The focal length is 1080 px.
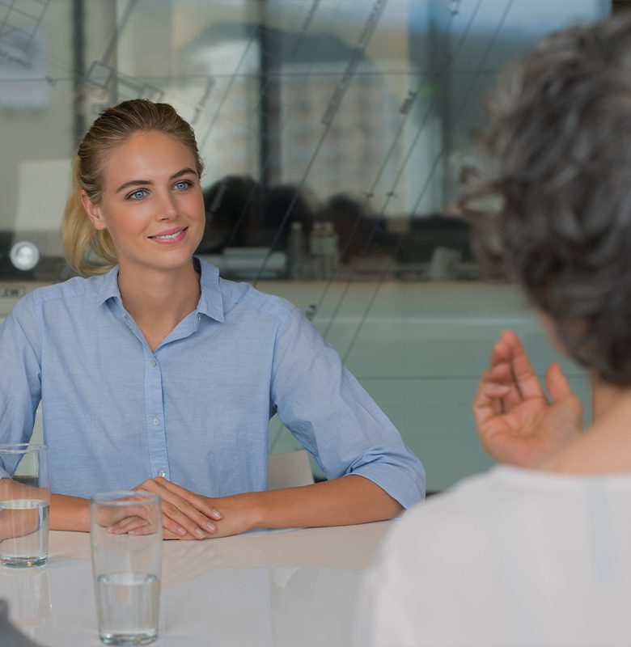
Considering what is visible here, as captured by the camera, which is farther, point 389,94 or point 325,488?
point 389,94

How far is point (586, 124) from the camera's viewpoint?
2.31 feet

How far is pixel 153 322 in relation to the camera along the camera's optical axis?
7.24ft

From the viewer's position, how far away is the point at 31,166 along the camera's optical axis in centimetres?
385

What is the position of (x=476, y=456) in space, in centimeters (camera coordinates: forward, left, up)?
(394, -59, -49)

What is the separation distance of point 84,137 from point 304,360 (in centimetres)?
68

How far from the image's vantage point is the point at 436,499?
74 cm

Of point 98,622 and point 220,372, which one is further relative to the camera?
point 220,372

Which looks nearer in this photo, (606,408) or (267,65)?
(606,408)

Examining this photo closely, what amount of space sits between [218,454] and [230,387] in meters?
0.14

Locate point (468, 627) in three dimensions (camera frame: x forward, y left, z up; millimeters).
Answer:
(763, -108, -215)

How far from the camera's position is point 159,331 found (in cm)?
220

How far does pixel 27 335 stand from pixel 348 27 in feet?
6.80

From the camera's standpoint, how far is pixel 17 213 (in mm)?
3850

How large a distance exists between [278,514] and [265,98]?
236 cm

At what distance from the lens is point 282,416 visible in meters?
2.21

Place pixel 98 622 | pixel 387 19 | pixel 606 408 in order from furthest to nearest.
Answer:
1. pixel 387 19
2. pixel 98 622
3. pixel 606 408

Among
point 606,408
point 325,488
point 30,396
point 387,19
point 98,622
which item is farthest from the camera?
point 387,19

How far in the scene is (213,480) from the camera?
218 centimetres

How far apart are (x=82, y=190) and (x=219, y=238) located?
1.52m

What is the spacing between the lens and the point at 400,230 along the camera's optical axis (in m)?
3.86

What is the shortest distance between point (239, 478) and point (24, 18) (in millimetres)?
2343

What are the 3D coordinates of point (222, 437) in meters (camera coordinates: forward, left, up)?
(2.17, 0.19, -0.23)
